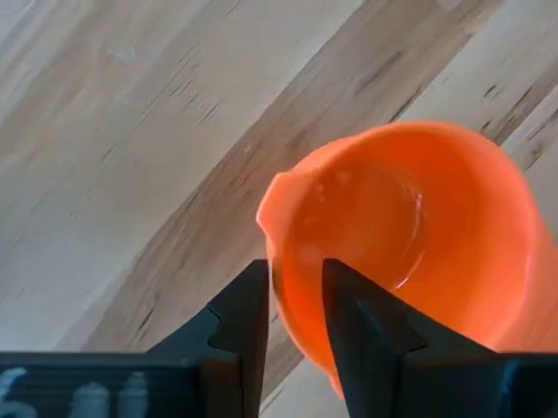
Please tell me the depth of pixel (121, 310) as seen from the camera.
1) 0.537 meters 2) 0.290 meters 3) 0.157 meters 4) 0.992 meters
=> 3)
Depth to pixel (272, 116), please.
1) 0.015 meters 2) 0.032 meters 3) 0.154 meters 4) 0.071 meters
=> 3)
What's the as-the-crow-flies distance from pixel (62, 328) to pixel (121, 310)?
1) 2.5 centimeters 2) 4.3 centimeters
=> 1)
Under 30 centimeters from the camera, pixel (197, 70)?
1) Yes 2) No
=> 1)
